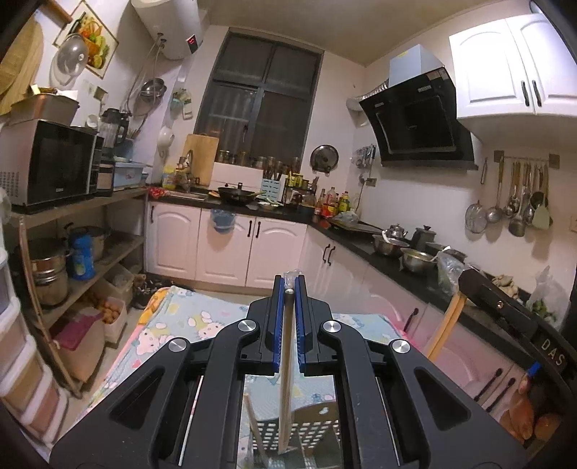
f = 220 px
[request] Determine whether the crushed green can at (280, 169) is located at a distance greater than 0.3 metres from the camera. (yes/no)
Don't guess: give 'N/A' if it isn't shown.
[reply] N/A
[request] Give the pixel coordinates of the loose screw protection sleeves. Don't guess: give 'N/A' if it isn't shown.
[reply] N/A
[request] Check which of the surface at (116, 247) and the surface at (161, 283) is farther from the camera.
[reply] surface at (161, 283)
